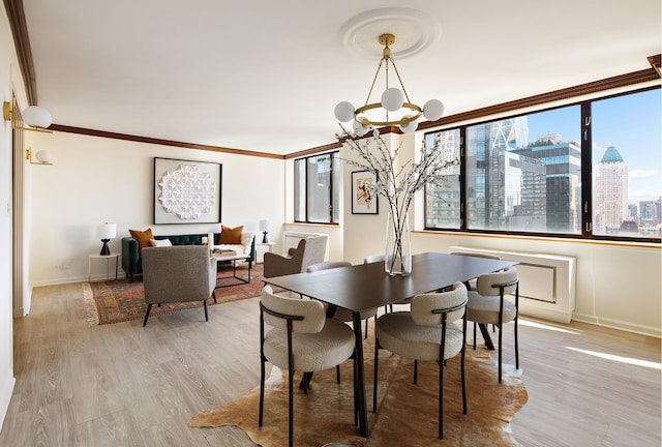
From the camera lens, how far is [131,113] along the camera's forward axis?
4816 millimetres

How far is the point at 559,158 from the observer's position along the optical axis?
400 centimetres

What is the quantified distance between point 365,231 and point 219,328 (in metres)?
3.01

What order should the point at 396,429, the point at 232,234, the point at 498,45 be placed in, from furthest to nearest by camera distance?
1. the point at 232,234
2. the point at 498,45
3. the point at 396,429

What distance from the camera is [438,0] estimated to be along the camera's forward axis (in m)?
2.26

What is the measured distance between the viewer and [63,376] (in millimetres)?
2510

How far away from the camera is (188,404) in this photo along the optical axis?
217 cm

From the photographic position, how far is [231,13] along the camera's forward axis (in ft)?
7.91

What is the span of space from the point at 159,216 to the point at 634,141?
6.85 m

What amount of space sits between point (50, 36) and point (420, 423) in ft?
12.4

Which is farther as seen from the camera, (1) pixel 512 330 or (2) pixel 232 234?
(2) pixel 232 234

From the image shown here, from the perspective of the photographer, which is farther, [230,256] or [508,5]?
[230,256]

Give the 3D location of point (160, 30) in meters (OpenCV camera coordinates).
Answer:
(-1.27, -1.44, 2.63)

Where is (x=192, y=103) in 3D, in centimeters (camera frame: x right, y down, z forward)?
(-172, -149, 440)

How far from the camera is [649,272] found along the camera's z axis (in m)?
3.33

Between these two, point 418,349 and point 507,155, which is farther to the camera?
point 507,155

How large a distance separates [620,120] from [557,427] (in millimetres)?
3233

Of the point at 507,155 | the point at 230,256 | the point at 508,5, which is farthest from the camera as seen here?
the point at 230,256

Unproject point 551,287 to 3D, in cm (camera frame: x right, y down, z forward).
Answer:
(231, 67, 369)

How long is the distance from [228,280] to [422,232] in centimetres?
317

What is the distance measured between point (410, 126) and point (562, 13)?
122 centimetres

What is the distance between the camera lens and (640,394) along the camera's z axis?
2.29 metres

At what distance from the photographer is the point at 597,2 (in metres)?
2.27
